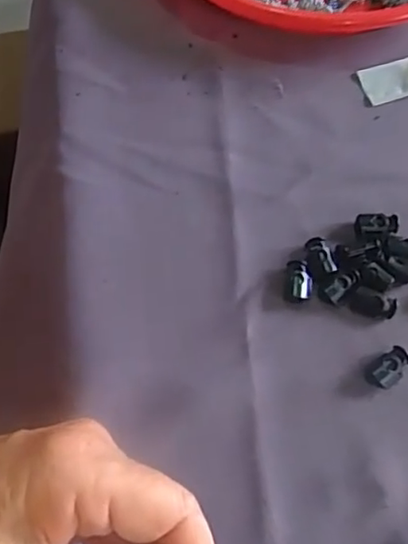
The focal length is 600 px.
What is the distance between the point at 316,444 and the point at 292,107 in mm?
186

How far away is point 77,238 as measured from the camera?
309mm

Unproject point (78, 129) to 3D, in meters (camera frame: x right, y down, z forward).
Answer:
(-0.071, -0.081, 0.333)

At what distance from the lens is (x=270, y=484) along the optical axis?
0.862ft

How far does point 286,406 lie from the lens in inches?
10.97

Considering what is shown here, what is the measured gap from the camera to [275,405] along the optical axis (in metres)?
0.279

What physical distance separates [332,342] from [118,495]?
14.3 cm

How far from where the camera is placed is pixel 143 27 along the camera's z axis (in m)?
0.365

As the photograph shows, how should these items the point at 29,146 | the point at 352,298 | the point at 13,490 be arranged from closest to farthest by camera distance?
the point at 13,490 < the point at 352,298 < the point at 29,146

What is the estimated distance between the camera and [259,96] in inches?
13.60

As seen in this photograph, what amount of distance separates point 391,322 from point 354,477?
0.244 ft

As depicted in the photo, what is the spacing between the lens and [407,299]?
0.300 meters

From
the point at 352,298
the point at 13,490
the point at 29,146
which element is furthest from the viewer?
the point at 29,146

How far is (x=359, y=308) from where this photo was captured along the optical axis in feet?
0.969

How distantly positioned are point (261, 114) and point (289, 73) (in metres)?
0.037

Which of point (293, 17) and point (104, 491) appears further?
point (293, 17)

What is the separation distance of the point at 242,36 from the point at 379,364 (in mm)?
213

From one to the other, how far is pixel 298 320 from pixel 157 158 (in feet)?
0.385

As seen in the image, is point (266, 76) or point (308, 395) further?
point (266, 76)

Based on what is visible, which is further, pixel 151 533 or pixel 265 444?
pixel 265 444

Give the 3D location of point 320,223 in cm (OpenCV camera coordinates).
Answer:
(6.1, -2.6, 31.7)

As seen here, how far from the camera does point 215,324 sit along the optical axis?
0.290 m

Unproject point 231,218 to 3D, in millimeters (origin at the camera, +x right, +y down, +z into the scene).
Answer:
(14, -28, 314)
